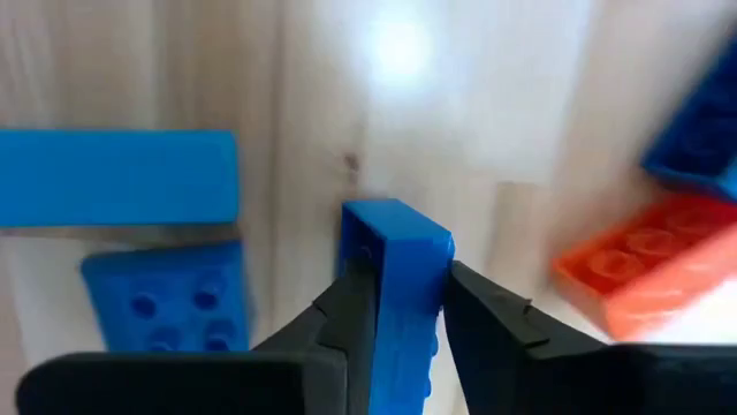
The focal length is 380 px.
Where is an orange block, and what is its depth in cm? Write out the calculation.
Location: (636, 272)
Edges: (632, 219), (681, 308)
Size in the image = √((681 - 632)² + (308 - 219)²) = 102 px
Actual size ≈ 3.4 cm
Distance = focal length · actual size / size in the image = 380 · 3.4 / 102 = 12.7 cm
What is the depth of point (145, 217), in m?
0.097
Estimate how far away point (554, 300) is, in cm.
14.8
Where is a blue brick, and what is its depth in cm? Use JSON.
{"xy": [389, 236], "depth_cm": 9.2}
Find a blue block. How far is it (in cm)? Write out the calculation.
Location: (167, 295)
Edges: (94, 307), (245, 295)
Size in the image = √((245 - 94)² + (307 - 295)²) = 151 px
Actual size ≈ 4.1 cm
Distance = focal length · actual size / size in the image = 380 · 4.1 / 151 = 10.3 cm
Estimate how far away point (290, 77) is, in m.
0.108
